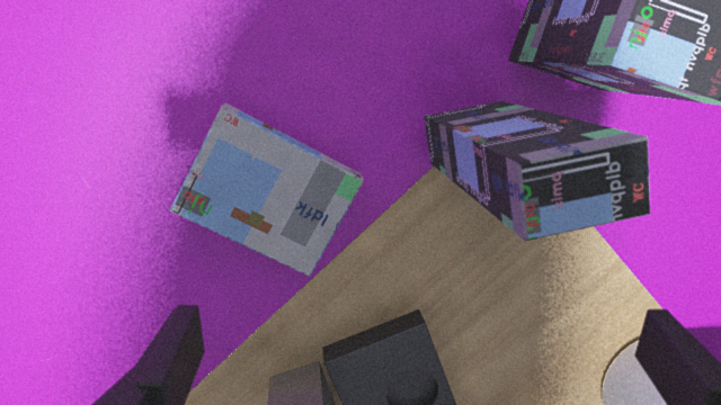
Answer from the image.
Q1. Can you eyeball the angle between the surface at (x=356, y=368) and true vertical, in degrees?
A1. Approximately 90°.

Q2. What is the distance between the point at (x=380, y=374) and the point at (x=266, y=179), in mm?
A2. Approximately 121 mm.

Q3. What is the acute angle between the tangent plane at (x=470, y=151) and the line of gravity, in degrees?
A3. Approximately 0°.

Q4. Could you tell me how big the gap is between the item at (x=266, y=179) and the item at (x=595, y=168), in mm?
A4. Approximately 36 mm.

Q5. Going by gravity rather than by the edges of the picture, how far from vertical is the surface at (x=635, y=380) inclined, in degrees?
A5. Approximately 0°.

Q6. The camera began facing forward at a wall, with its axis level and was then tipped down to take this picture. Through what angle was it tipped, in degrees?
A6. Approximately 73°.

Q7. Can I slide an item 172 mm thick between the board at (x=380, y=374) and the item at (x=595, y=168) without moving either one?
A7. No.

